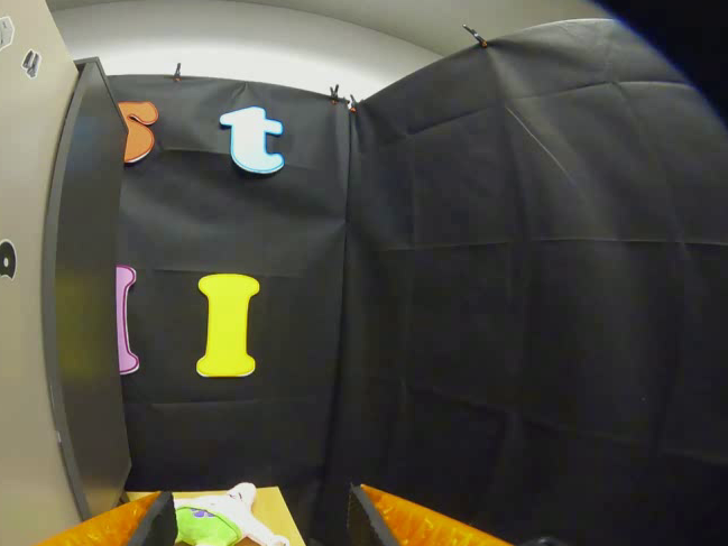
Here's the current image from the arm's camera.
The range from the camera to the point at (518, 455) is 62.9cm.
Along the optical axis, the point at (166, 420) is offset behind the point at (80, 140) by 44.0cm.
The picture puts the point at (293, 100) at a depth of 113.1cm.
